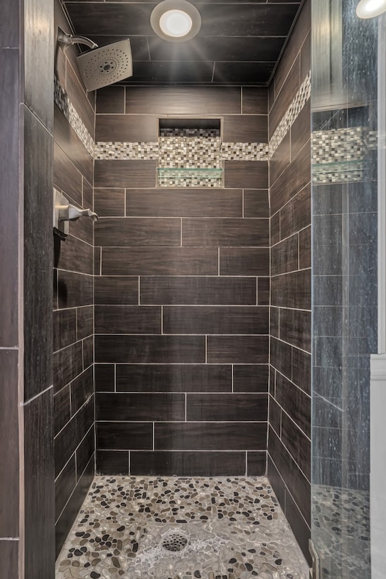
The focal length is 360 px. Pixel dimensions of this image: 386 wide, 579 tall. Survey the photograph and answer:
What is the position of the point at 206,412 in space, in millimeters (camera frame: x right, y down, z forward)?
(79, 743, 2195)

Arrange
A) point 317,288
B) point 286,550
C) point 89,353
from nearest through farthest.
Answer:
point 317,288 → point 286,550 → point 89,353

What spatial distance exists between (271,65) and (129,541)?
8.23ft

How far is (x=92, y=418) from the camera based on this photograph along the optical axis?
210 cm

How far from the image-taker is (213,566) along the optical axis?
1470 millimetres

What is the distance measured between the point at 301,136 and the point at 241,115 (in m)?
0.72

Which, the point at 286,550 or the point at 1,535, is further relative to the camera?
the point at 286,550

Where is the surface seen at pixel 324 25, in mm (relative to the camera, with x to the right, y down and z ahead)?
(296, -594, 805)

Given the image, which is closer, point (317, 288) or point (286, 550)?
point (317, 288)

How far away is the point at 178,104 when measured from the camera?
2.15m

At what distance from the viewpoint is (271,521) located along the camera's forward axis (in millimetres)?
1761

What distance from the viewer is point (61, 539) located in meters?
1.53

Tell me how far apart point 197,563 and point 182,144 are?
7.00ft

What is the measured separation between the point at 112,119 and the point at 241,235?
105 cm

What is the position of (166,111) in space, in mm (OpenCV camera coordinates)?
(-161, -1082, 2147)

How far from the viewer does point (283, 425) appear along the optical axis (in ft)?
6.14

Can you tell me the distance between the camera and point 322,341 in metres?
0.82

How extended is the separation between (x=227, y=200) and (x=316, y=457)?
1.63 metres

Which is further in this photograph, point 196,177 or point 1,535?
point 196,177

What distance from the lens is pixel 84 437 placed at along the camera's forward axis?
1938mm

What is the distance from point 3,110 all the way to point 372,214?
2.34ft

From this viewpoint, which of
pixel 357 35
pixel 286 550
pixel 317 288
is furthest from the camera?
pixel 286 550

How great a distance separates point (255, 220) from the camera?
220cm
